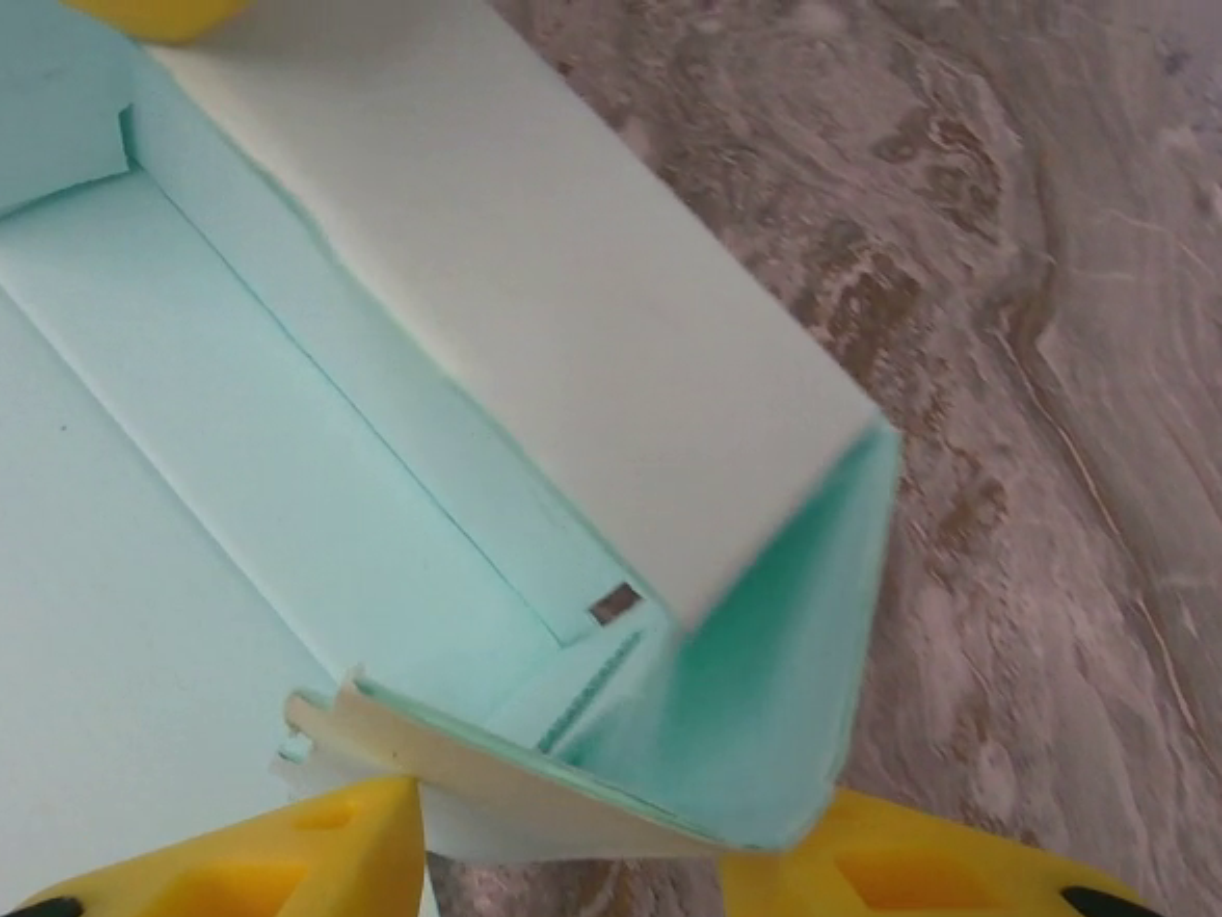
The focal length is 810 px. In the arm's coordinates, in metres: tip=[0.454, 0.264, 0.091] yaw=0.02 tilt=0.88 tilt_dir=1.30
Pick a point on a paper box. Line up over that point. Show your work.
Paper box: pixel (329, 373)
Going straight down, the gripper lands at: (568, 807)
Offset right in the image: about -0.030 m
Offset up in the image: about 0.092 m
Image right, in the arm's axes = (cos(yaw), sin(yaw)) = (cos(0.02), sin(0.02)) = (1.000, 0.020)
Image up, in the arm's axes = (-sin(yaw), cos(yaw)) = (-0.020, 1.000)
Move = offset right * image right + offset up * image up = -0.030 * (1.000, 0.020) + 0.092 * (-0.020, 1.000) = (-0.032, 0.091) m
Target = tip + move = (0.454, 0.264) + (-0.032, 0.091) = (0.422, 0.355) m
Length of the move = sqrt((-0.032)^2 + 0.091^2) = 0.096 m
Lined up already (within 0.02 m)? 0.096 >= 0.02, so no
